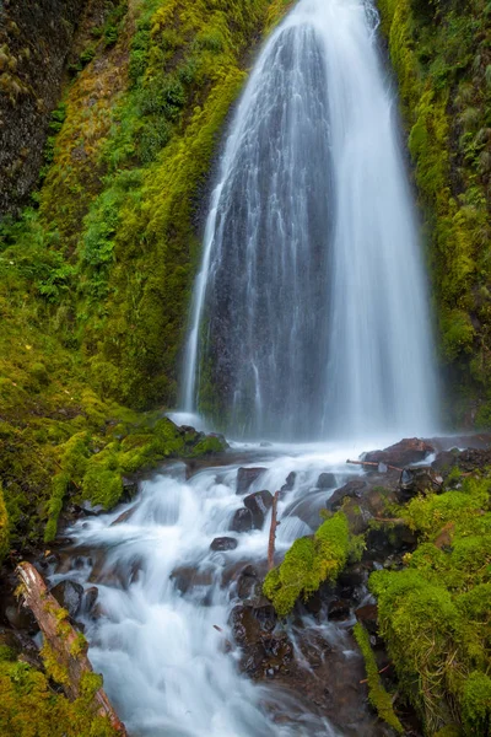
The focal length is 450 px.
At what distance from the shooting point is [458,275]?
8266mm

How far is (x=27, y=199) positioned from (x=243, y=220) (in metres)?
6.78

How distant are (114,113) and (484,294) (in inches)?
507

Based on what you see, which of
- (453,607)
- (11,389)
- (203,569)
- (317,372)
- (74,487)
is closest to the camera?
(453,607)

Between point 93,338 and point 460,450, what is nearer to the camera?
point 460,450

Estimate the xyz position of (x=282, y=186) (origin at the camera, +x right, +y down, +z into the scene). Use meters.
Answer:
(1.00, -4.85, 11.97)

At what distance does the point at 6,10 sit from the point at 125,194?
21.6ft

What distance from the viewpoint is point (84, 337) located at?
36.9 feet

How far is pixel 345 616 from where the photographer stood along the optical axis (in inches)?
160

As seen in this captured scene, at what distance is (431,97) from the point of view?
9.87 m

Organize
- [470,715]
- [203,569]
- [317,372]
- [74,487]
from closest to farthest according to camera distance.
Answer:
[470,715] < [203,569] < [74,487] < [317,372]

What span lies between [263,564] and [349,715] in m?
1.67

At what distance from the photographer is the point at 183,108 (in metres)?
14.6

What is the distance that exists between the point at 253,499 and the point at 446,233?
638cm

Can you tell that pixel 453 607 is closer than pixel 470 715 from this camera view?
No

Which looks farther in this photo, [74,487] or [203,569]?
[74,487]

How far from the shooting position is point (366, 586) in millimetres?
4195

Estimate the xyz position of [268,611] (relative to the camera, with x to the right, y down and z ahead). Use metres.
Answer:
(0.21, 2.26, 4.18)

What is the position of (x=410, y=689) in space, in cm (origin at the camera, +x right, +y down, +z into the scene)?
(113, 220, 308)

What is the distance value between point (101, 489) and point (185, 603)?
2477 mm

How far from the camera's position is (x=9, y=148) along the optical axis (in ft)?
42.7

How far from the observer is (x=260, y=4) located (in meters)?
20.2

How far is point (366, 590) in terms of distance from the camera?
13.7 feet
